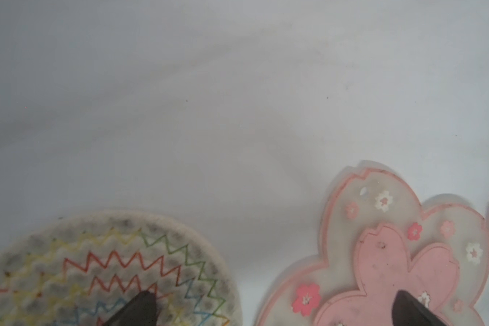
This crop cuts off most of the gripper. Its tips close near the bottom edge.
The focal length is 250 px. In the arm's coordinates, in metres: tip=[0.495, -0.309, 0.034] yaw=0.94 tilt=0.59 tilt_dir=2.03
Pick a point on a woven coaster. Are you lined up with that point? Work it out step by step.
Woven coaster: at (24, 313)
Spot straight below the gripper: (258, 284)
Error right in the image ≈ -0.088 m
Error up in the image ≈ 0.002 m
Image right, in the arm's axes = (cos(yaw), sin(yaw)) = (cos(0.94), sin(0.94)) = (0.590, 0.808)
Image up, in the arm's axes = (-sin(yaw), cos(yaw)) = (-0.808, 0.590)
Move = error right × image right + error up × image up = -0.088 × (0.590, 0.808) + 0.002 × (-0.808, 0.590) = (-0.054, -0.070) m
Goal = tip + move = (0.495, -0.309) + (-0.054, -0.070) = (0.441, -0.379) m
Distance to move = √((-0.054)² + (-0.070)²) = 0.088 m
Lined up (within 0.02 m)? 0.088 ≥ 0.02, so no
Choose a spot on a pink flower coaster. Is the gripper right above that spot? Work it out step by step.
Pink flower coaster: at (393, 246)
Spot straight below the gripper: (258, 284)
Error right in the image ≈ 0.078 m
Error up in the image ≈ 0.011 m
Image right, in the arm's axes = (cos(yaw), sin(yaw)) = (cos(0.94), sin(0.94)) = (0.590, 0.808)
Image up, in the arm's axes = (-sin(yaw), cos(yaw)) = (-0.808, 0.590)
Move = error right × image right + error up × image up = 0.078 × (0.590, 0.808) + 0.011 × (-0.808, 0.590) = (0.037, 0.070) m
Goal = tip + move = (0.495, -0.309) + (0.037, 0.070) = (0.532, -0.239) m
Distance to move = √(0.037² + 0.070²) = 0.079 m
Lined up (within 0.02 m)? 0.079 ≥ 0.02, so no
